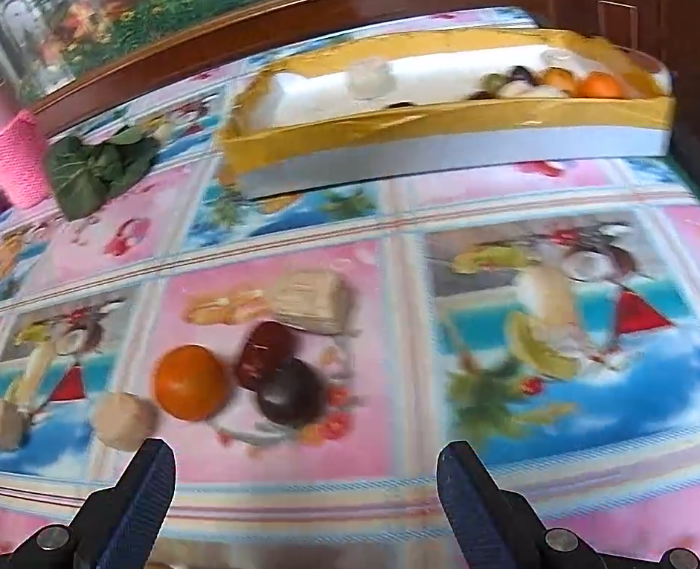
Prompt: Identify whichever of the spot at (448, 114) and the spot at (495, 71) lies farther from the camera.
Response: The spot at (495, 71)

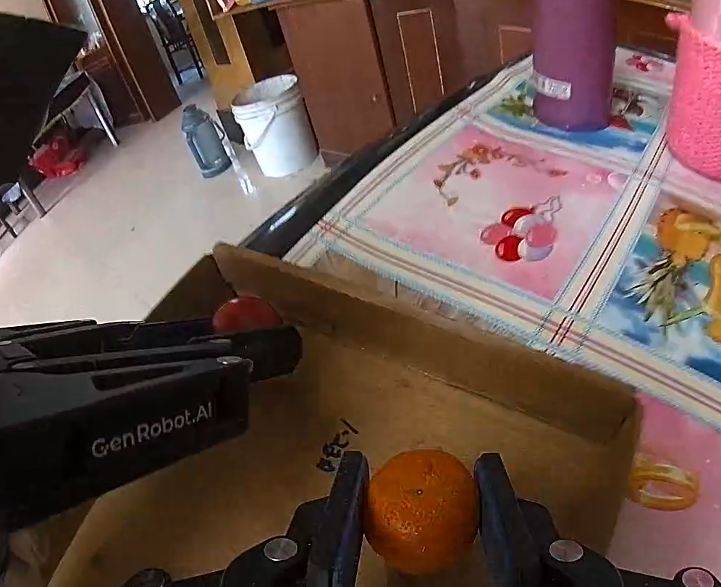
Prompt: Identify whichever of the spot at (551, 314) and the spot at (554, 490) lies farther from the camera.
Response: The spot at (551, 314)

